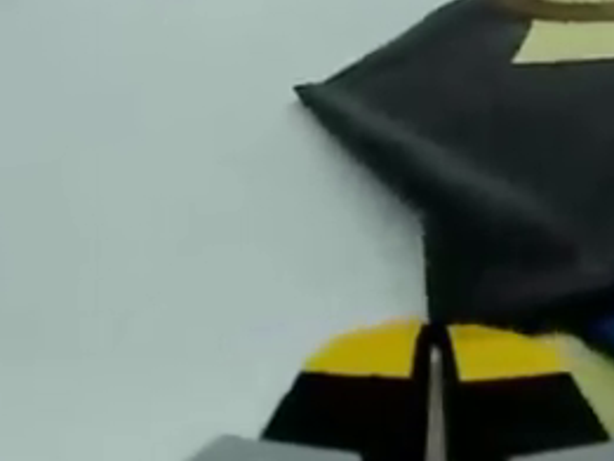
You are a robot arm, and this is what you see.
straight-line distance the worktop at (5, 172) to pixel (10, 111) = 6.4cm
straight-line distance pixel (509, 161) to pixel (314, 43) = 14.1cm
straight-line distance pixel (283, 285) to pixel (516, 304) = 7.5cm
